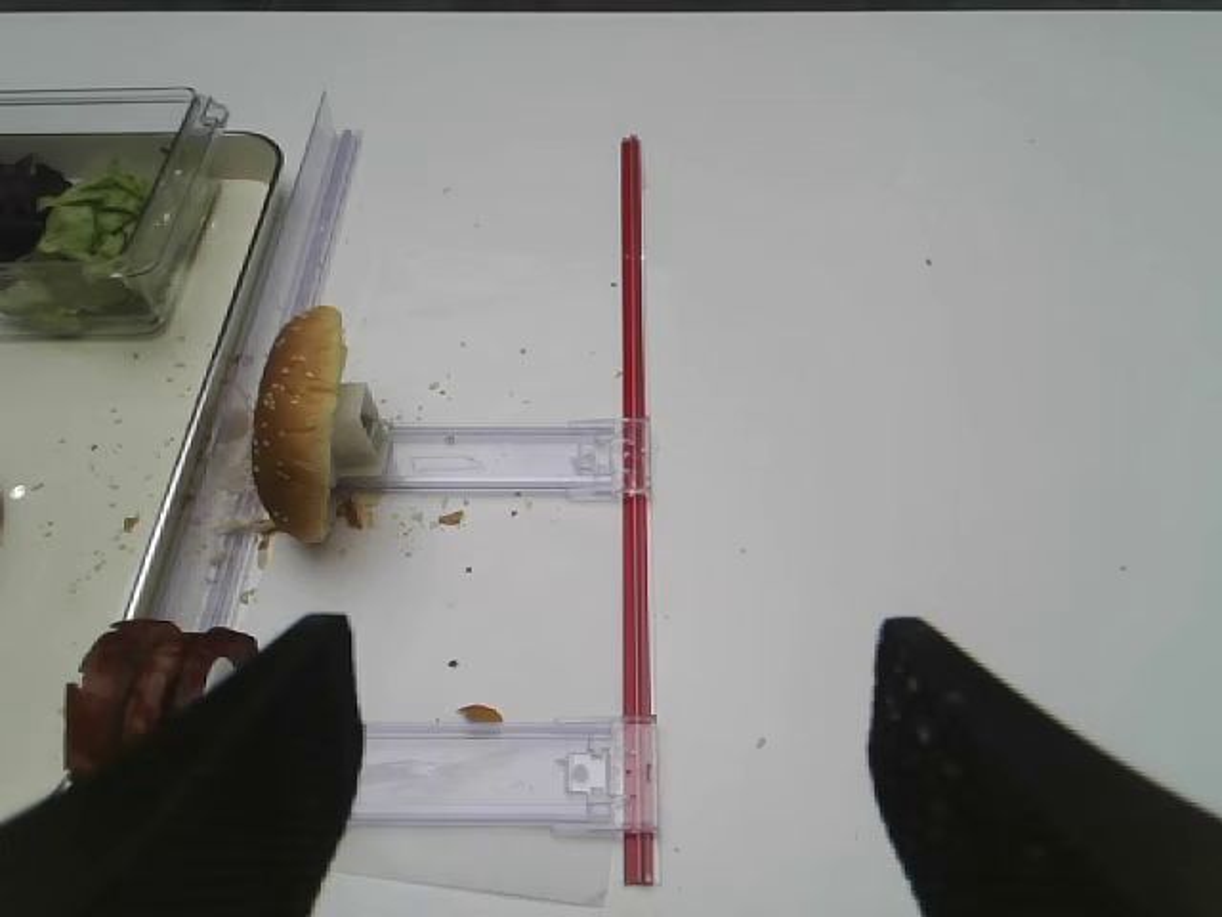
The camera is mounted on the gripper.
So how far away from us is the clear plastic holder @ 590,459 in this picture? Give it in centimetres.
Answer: Roughly 41 centimeters.
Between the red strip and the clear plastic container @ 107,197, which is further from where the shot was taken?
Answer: The clear plastic container.
